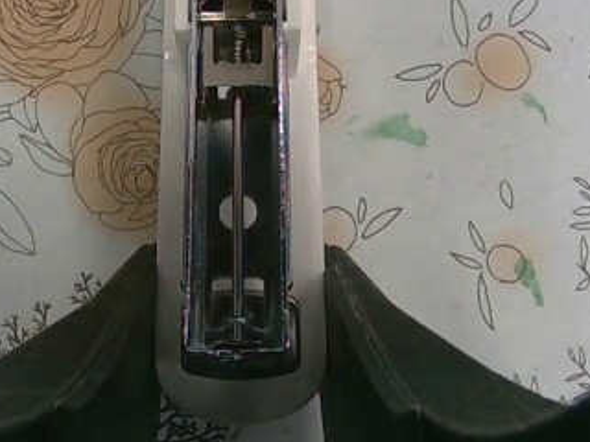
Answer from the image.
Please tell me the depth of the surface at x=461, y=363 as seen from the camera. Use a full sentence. The camera is separated from the surface at x=461, y=363 by 8.9 cm.
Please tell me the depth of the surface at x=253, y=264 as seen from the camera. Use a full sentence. The camera is separated from the surface at x=253, y=264 by 12.5 cm.
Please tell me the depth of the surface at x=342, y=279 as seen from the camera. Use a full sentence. The camera is separated from the surface at x=342, y=279 by 12.2 cm.
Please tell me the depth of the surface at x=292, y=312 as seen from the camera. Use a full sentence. The camera is separated from the surface at x=292, y=312 by 12.3 cm.
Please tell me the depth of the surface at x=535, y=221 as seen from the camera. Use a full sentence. The camera is separated from the surface at x=535, y=221 by 15.7 cm.
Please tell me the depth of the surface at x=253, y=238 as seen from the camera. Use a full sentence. The camera is separated from the surface at x=253, y=238 by 12.6 cm.
